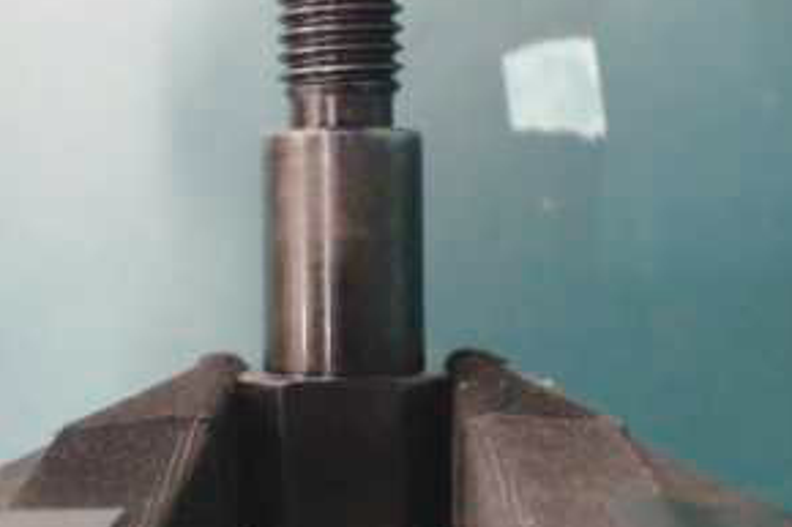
**will need to grip the pale scrap at pixel x=555, y=86, how wide is it**
1.1 cm

**So how far away from us is the pale scrap at pixel x=555, y=86 in this picture?**
19.7 cm

**Let me check the distance from the pale scrap at pixel x=555, y=86 to the shaft at pixel x=340, y=258.**
6.0 cm

